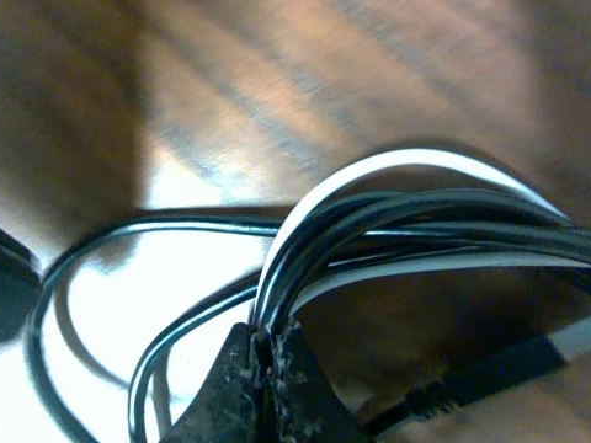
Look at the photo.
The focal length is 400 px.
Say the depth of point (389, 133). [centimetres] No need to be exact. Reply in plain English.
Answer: 9 cm or so.
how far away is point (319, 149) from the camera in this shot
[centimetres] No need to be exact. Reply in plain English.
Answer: The depth is 9 cm.
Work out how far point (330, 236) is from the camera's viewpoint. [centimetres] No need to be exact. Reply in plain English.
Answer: About 9 cm.
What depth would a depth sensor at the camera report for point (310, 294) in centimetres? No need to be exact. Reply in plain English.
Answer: Its depth is about 9 cm.
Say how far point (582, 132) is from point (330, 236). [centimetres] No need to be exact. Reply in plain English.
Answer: About 5 cm.
